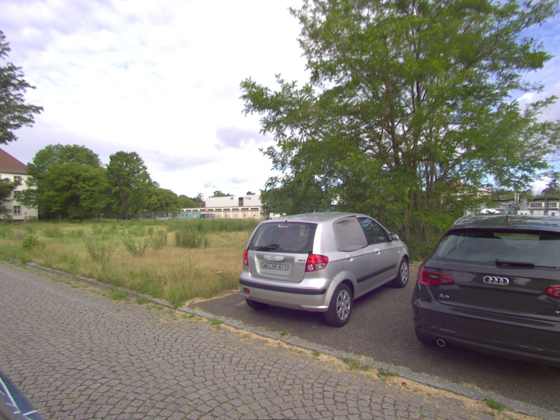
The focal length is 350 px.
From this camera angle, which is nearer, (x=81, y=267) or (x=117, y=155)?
(x=81, y=267)

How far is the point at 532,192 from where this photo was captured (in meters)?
9.93

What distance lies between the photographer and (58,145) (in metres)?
79.5

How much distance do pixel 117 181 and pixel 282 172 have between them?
52.7 meters

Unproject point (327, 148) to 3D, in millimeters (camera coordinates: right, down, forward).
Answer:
(1186, -1482, 8700)

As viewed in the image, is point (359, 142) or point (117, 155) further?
point (117, 155)

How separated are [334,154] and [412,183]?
1.99 metres

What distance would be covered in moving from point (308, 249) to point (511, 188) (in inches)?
361

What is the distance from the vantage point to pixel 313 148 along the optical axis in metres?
8.38

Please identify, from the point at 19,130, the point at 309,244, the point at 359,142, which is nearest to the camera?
the point at 309,244

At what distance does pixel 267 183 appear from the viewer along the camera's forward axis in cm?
1009

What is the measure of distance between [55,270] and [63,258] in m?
1.36

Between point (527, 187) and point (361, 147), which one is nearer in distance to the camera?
point (361, 147)

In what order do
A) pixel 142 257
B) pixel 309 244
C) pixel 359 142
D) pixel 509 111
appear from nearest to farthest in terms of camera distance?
1. pixel 309 244
2. pixel 509 111
3. pixel 359 142
4. pixel 142 257

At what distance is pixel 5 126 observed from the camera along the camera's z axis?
50496 millimetres

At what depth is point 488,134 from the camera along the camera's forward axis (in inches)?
376

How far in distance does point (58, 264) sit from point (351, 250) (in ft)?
29.7

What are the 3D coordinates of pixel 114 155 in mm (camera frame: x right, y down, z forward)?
(-26334, -8361, 55411)

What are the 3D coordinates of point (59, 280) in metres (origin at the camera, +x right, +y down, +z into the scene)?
(-5.27, 1.65, 8.34)

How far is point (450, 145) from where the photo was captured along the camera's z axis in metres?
9.23

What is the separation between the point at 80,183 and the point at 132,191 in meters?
14.2

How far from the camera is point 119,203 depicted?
5711cm

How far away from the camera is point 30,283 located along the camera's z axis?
772 centimetres
